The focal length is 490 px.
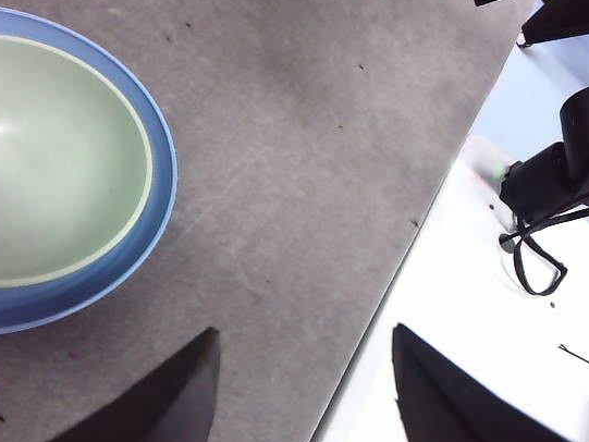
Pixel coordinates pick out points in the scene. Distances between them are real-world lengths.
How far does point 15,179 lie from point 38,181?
1.2cm

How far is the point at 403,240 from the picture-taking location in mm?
414

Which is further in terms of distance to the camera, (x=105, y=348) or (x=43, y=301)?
(x=105, y=348)

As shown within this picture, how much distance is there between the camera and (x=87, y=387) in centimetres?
27.7

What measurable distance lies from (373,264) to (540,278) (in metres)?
0.19

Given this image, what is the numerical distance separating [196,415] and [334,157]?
33.3 cm

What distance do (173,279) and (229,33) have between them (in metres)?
0.22

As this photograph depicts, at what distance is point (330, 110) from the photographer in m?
0.43

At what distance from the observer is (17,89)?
300mm

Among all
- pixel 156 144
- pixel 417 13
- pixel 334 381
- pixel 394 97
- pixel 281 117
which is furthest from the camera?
pixel 417 13

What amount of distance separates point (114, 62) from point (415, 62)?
0.32 m

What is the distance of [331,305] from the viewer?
361 millimetres

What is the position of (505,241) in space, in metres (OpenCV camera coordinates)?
(0.199, 0.019, 0.463)

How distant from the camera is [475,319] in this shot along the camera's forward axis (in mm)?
414

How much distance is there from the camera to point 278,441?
1.011 ft

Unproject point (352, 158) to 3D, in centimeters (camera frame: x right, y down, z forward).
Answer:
(5.0, -5.4, 42.6)

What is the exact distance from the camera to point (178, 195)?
0.34 meters

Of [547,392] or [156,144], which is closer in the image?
[156,144]

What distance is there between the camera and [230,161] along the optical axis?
371 mm

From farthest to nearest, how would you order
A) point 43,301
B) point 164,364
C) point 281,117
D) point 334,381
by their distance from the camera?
point 281,117, point 334,381, point 43,301, point 164,364

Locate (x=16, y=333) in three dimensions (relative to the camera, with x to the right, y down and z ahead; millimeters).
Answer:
(-150, 61, 274)

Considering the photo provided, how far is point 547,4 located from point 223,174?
0.23 meters

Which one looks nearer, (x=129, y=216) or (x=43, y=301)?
(x=43, y=301)
